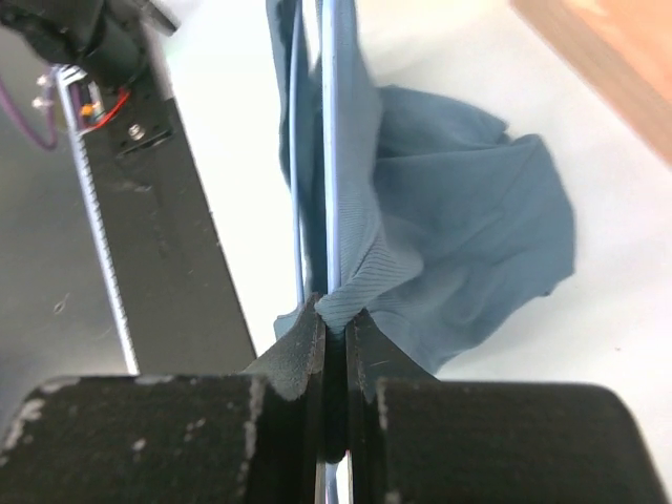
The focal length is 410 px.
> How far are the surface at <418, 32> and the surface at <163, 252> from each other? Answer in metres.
0.342 m
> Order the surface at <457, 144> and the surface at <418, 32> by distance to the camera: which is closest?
the surface at <457, 144>
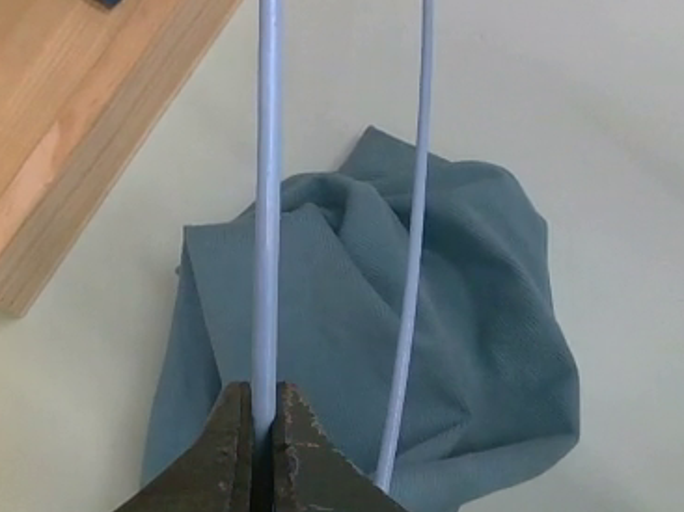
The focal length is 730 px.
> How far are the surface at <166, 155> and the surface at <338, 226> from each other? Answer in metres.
0.127 m
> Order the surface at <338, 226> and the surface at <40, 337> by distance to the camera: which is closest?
the surface at <338, 226>
